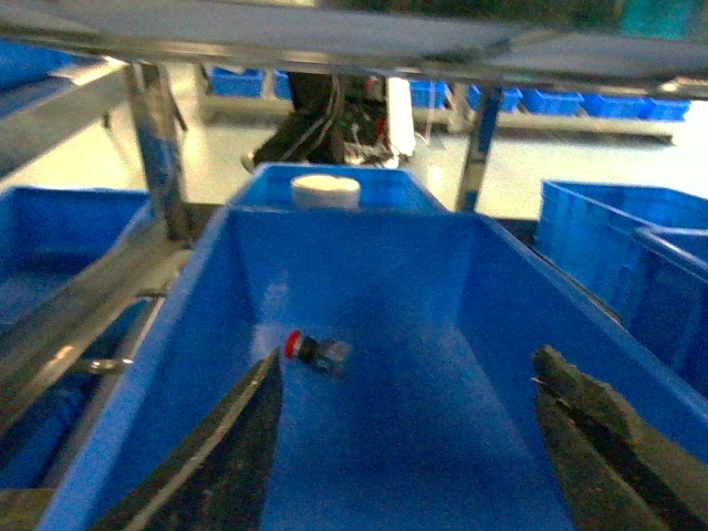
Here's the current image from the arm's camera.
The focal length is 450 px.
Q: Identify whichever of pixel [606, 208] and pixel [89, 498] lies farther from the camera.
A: Pixel [606, 208]
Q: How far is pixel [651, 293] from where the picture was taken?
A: 59.7 cm
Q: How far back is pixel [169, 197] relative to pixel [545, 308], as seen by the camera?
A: 53.1 cm
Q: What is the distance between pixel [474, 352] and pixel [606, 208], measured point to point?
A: 40.2 cm
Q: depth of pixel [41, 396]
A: 52.8 cm
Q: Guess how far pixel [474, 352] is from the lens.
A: 59.9 cm
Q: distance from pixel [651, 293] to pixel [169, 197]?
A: 90.0 cm
